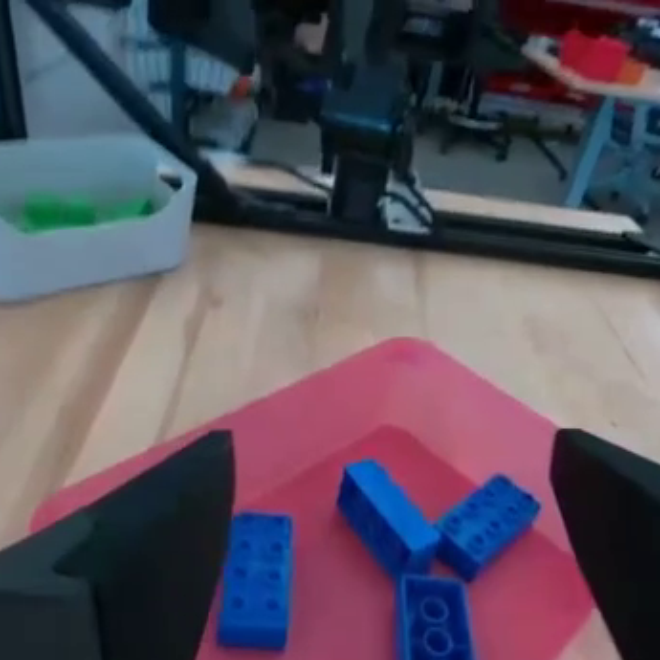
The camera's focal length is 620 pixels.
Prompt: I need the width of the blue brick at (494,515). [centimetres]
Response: 3 centimetres

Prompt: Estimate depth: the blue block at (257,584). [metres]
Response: 0.29 metres

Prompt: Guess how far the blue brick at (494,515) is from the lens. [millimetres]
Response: 344 millimetres

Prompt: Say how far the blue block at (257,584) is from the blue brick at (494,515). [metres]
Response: 0.14 metres

